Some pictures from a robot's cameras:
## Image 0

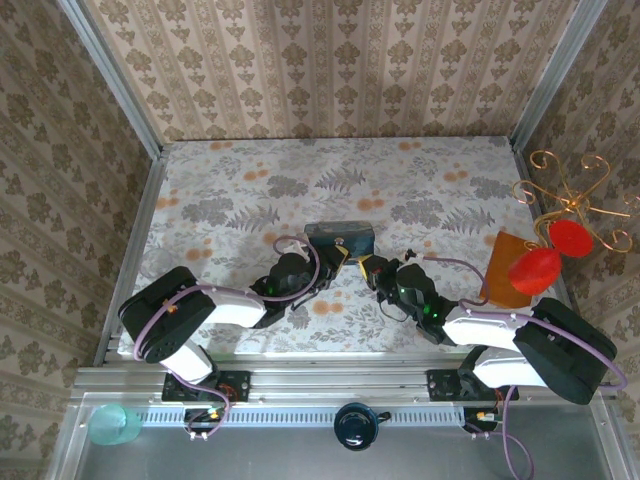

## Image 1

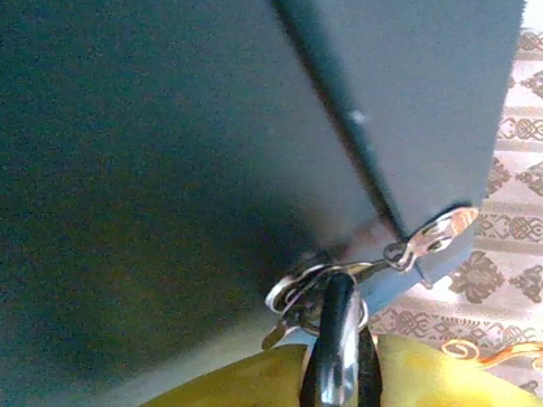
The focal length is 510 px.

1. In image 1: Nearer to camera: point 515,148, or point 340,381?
Point 340,381.
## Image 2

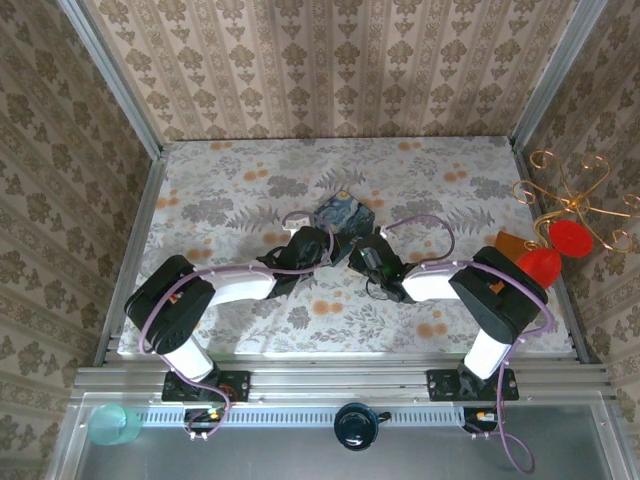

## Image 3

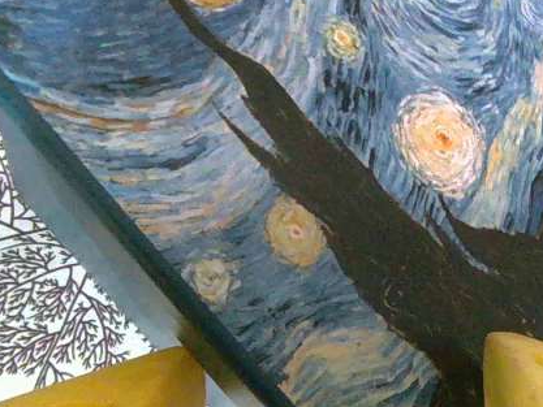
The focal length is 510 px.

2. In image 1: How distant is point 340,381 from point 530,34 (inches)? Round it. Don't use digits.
Thirty-one inches.
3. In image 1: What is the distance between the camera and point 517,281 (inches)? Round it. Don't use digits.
Twenty-four inches.
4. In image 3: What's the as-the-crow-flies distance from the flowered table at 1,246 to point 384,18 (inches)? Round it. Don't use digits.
Four inches.
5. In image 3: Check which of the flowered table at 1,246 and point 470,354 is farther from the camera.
The flowered table at 1,246.
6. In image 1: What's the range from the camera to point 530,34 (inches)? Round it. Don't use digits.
Twenty-seven inches.
